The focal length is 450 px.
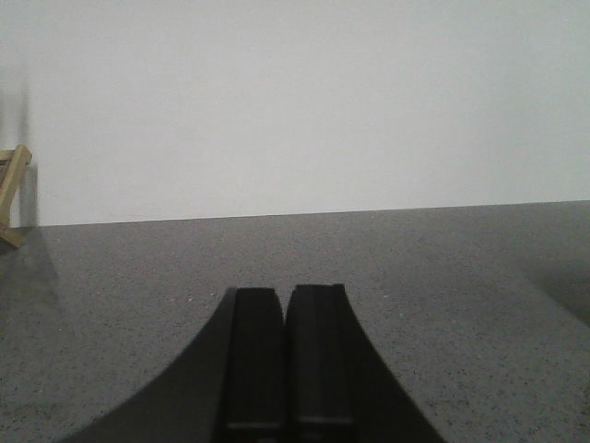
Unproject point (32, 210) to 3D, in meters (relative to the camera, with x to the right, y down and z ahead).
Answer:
(-0.377, 0.011, 0.689)

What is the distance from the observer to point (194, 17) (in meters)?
0.625

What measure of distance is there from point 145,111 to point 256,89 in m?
0.162

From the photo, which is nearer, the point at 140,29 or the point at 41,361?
the point at 41,361

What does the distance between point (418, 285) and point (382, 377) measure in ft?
1.290

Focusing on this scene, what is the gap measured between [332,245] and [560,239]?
0.275 meters

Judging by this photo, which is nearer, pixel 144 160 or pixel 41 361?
pixel 41 361

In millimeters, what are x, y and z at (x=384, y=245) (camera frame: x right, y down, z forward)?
(123, 52, 560)

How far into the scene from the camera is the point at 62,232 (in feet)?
2.159

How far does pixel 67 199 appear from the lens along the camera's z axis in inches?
27.01

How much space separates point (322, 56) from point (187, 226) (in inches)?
12.16

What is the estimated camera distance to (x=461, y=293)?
435 millimetres

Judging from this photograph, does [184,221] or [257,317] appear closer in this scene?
[257,317]

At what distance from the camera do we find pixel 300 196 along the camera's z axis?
69.6 centimetres

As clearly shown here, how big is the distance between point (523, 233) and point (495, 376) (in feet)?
1.048

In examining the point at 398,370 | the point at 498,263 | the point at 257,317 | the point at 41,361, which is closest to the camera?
the point at 257,317

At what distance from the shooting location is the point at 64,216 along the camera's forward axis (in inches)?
27.28

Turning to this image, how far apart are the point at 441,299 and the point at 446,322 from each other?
4.2cm

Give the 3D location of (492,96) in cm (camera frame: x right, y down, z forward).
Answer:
(30.0, -15.4, 66.5)

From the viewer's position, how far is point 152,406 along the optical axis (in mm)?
69

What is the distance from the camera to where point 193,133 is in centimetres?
66.5

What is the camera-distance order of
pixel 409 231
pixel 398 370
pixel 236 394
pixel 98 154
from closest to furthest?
pixel 236 394 → pixel 398 370 → pixel 409 231 → pixel 98 154

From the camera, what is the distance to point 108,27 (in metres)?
0.624
